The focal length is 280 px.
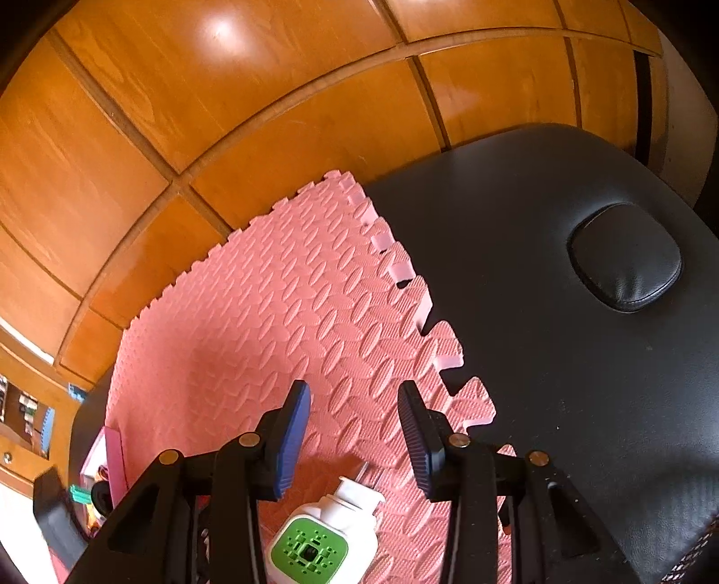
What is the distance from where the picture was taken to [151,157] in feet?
0.891

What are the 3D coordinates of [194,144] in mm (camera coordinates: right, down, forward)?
(-224, -238, 286)

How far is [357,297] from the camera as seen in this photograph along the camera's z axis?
228 mm

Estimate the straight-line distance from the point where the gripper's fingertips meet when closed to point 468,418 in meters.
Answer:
0.071

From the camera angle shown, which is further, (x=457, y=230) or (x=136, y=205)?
(x=136, y=205)

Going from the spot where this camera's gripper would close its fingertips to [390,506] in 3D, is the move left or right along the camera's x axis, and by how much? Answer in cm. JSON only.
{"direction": "right", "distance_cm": 2.0}

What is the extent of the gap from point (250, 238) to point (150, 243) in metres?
0.201

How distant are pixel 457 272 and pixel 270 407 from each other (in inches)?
7.23

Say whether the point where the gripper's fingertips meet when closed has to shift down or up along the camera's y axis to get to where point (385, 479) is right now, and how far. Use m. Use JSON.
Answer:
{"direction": "down", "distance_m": 0.062}

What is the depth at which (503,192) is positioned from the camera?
249mm

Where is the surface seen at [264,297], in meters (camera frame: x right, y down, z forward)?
(-0.094, -0.017, 0.281)

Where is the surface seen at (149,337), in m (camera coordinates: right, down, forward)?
(-0.346, 0.040, 0.375)

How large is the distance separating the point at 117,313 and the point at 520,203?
2.412 ft

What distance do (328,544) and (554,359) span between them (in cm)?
18.0

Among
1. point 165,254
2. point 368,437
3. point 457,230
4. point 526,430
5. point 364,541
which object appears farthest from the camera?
point 165,254

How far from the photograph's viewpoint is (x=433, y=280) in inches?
8.26

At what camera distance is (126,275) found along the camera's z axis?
1.292 feet

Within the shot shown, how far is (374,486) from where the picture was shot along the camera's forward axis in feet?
0.471

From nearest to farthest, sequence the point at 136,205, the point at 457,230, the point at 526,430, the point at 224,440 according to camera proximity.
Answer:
the point at 526,430 < the point at 224,440 < the point at 457,230 < the point at 136,205

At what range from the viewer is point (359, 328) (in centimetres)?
21.0

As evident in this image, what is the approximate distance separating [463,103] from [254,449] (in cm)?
49.0

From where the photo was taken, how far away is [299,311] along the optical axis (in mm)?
248

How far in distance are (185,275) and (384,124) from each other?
1.344 ft

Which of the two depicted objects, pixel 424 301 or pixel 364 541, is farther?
pixel 424 301

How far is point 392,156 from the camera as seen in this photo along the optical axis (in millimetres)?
379

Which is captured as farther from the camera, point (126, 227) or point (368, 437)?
point (126, 227)

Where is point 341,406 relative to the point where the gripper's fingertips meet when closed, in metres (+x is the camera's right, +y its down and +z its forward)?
(-0.010, 0.027, 0.054)
